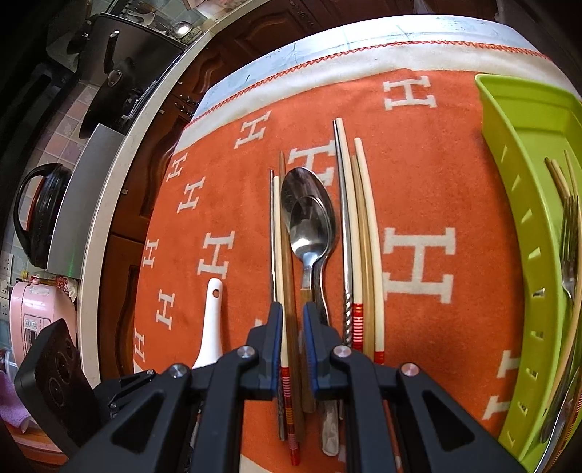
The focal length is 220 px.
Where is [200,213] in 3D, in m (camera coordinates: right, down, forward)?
(-0.106, -0.042, 0.240)

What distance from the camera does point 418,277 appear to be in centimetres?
11.4

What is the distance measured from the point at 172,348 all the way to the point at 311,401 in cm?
18.3

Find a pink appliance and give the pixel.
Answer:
[32, 316]

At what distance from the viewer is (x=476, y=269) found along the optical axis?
9.6 cm

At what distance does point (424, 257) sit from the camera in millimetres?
115

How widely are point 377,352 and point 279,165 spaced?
167 millimetres

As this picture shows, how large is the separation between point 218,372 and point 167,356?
0.725 ft

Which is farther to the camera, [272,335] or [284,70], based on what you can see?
[284,70]

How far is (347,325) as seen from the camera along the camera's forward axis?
125mm

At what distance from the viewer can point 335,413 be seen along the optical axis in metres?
0.113

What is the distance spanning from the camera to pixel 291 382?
5.21 inches

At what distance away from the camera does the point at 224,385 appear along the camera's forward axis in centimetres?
6.1

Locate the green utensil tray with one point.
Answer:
(524, 152)

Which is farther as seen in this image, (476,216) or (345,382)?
(476,216)

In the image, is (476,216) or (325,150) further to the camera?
(325,150)

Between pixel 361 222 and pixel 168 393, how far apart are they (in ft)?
0.441

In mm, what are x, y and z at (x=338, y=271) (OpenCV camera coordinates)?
(29, 14, 141)

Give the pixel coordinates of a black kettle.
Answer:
(40,214)

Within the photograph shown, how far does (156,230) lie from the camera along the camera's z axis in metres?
0.305
